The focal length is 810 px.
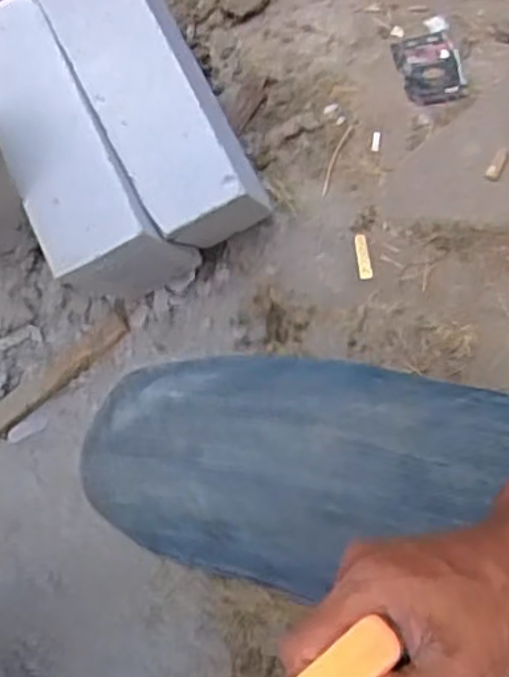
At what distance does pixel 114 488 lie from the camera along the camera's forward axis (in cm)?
57.3

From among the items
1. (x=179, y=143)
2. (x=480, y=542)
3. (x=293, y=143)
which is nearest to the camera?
(x=480, y=542)

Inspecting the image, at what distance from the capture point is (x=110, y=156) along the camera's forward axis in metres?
0.79

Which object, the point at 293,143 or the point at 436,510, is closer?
the point at 436,510

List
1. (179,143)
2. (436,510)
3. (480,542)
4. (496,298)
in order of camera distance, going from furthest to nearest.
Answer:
(496,298) > (179,143) > (436,510) > (480,542)

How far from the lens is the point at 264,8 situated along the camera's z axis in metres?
1.05

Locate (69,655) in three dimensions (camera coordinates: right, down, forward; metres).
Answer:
(-0.173, 0.299, 0.837)

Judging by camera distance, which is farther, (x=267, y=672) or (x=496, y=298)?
(x=496, y=298)

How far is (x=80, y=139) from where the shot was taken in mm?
790

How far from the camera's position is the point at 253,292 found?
0.93m

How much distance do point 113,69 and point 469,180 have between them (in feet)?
1.41

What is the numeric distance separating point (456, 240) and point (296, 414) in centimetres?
45.0

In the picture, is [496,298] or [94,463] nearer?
[94,463]

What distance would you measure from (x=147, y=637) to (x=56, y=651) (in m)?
0.09

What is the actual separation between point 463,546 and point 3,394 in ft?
2.17

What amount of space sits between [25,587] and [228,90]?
23.64 inches

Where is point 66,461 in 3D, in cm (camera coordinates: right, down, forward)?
(-19.2, 12.5, 89.3)

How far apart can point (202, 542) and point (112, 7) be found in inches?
20.24

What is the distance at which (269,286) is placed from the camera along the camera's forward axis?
0.93 meters

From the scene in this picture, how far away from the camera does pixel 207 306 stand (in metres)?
0.94

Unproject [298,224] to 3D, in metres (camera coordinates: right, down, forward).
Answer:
(0.053, -0.135, 0.951)

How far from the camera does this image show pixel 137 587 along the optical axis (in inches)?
33.62

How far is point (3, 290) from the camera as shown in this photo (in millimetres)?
890
